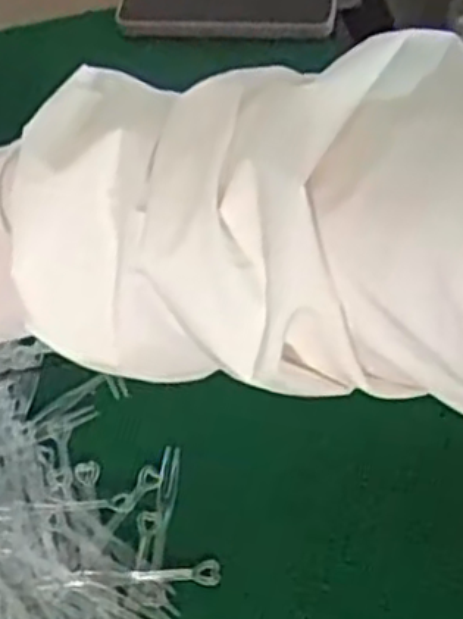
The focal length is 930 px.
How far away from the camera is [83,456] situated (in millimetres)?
487

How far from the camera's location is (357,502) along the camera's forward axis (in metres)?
0.432

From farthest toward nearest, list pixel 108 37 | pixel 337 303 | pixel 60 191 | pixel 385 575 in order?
pixel 108 37, pixel 385 575, pixel 60 191, pixel 337 303

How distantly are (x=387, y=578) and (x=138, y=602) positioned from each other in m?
0.117

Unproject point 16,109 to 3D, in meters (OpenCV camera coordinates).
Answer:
(-0.155, -0.143, 0.697)

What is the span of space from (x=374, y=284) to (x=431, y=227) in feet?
0.078

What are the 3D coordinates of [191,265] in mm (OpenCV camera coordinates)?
(-13, -14, 313)

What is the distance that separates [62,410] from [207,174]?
0.735 feet

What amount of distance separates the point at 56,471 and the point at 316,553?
143 mm

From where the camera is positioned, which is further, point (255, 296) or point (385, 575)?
point (385, 575)

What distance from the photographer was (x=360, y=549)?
42.3cm

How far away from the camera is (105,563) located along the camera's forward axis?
443 mm

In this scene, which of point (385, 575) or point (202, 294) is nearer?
point (202, 294)

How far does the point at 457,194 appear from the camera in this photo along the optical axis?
261mm

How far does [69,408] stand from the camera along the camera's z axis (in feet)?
1.635

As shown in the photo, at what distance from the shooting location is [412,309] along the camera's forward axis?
0.272 meters

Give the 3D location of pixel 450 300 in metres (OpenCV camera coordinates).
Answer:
(0.062, -0.002, 0.263)

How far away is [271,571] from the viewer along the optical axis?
436mm

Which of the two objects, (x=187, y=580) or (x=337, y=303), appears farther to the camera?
(x=187, y=580)

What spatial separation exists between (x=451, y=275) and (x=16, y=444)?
0.976ft

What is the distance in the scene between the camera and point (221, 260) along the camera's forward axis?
0.308m

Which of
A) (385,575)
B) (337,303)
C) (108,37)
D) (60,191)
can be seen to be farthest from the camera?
(108,37)

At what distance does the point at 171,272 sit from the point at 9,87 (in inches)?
16.94
